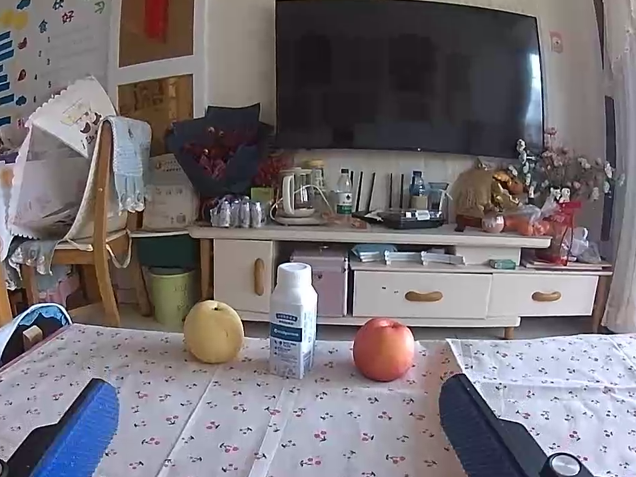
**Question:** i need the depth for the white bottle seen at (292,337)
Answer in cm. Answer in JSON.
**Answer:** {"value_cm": 48}

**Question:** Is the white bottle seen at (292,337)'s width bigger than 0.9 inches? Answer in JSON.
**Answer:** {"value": true}

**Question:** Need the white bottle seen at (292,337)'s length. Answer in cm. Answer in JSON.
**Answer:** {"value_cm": 14}

